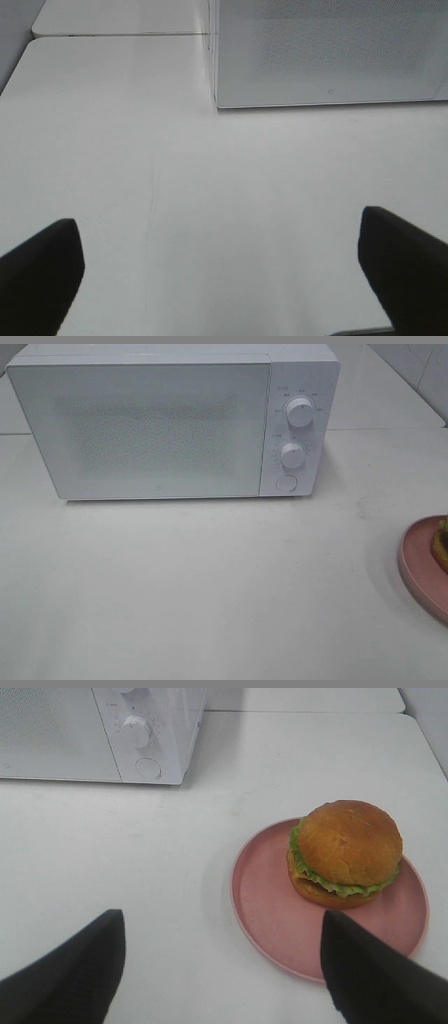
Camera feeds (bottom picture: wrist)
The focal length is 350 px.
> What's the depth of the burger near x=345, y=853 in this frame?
13.1in.
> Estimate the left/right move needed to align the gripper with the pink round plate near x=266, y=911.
Right by 2.1in.
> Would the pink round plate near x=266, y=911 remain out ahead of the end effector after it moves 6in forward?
Yes.
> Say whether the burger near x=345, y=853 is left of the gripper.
No.
